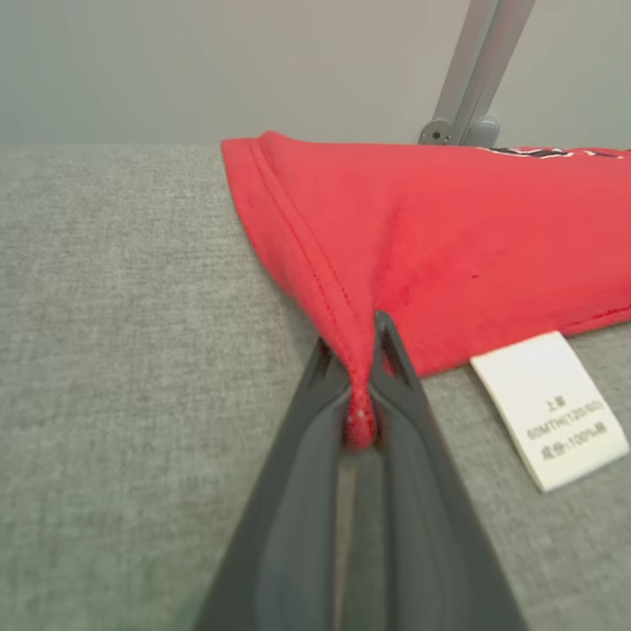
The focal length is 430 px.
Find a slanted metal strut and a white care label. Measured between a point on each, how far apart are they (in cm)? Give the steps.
Slanted metal strut: at (481, 61), depth ~ 45.2 cm
White care label: at (551, 410), depth ~ 9.8 cm
Difference across the image ~ 30.0 cm
Depth difference = 45.2 - 9.8 = 35.4 cm
Straight-line distance = sqrt(difference across the image**2 + depth difference**2) = sqrt(30.0**2 + 35.4**2) = 46.4 cm
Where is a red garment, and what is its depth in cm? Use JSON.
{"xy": [525, 237], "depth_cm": 13.6}
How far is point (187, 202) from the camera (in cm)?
13.6
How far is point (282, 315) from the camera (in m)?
0.109
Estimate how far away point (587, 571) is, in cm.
7.8
